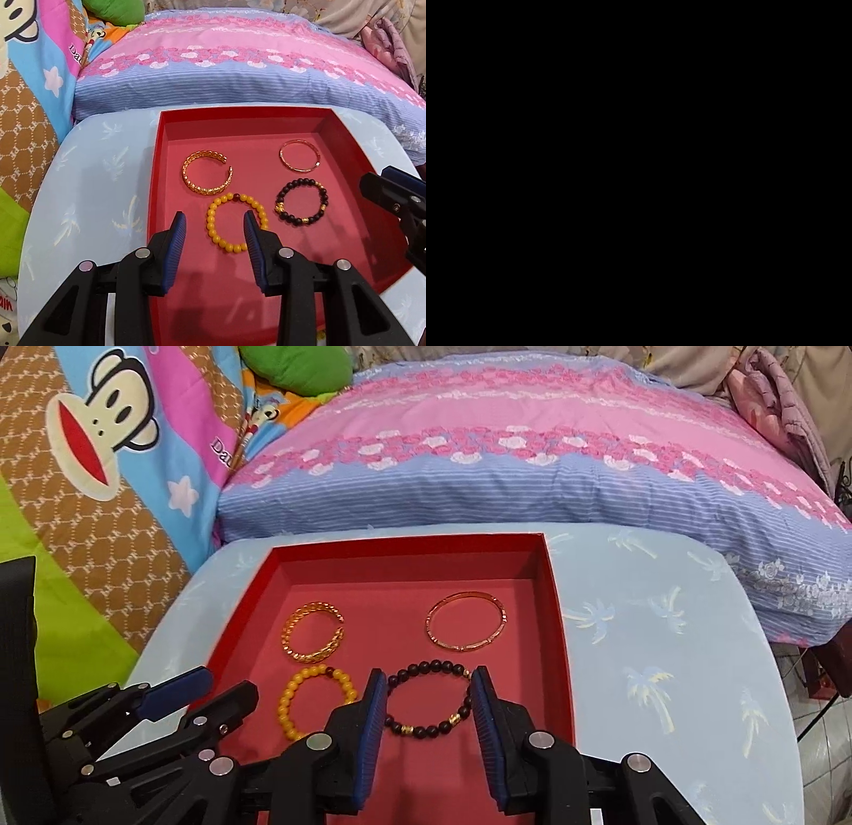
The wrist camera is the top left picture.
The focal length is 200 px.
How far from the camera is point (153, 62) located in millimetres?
343

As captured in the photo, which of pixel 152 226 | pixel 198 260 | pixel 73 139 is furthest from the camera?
pixel 73 139

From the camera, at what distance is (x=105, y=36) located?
436mm

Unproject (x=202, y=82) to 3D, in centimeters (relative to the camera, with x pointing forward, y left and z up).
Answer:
(32.7, 1.9, 16.3)

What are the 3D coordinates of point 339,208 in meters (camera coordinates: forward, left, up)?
(0.196, -0.150, -0.044)

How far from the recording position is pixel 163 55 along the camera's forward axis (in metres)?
0.36

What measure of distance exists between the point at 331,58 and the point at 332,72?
152mm

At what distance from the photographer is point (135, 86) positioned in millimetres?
319

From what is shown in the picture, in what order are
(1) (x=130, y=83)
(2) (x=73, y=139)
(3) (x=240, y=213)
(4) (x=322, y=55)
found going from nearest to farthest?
(3) (x=240, y=213) → (2) (x=73, y=139) → (1) (x=130, y=83) → (4) (x=322, y=55)

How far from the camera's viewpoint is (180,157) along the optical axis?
0.24 meters

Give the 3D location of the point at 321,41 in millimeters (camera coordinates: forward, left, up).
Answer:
(592, -460, 551)

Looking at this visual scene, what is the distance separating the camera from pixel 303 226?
187mm

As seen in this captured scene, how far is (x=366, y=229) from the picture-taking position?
17.6 cm

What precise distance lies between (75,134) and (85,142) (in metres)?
0.04

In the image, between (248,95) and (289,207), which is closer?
(289,207)

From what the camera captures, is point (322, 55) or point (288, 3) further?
point (288, 3)

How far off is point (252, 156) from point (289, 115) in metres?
0.08

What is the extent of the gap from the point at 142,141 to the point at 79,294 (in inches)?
9.22

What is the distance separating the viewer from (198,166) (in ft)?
0.76

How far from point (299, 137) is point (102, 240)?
0.29 m

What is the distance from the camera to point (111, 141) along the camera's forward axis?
10.31 inches

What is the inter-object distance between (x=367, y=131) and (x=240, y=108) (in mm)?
267

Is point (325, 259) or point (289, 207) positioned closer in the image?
point (325, 259)
